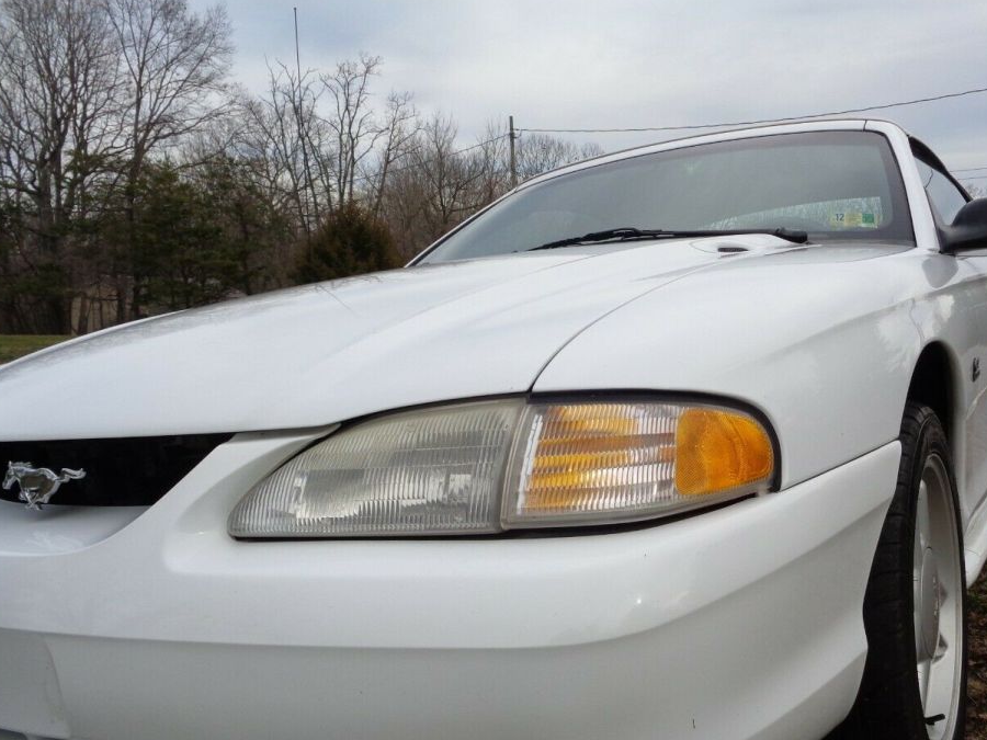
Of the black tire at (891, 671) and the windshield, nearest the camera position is the black tire.
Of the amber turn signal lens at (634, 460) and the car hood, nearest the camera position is the amber turn signal lens.
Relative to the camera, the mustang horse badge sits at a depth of 1.49 m.
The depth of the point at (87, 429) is 1.47 m.
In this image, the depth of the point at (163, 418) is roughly 1.43 m.
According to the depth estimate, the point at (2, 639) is 1.39 m from the camera.
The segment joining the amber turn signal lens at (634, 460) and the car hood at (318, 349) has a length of 0.47 m.
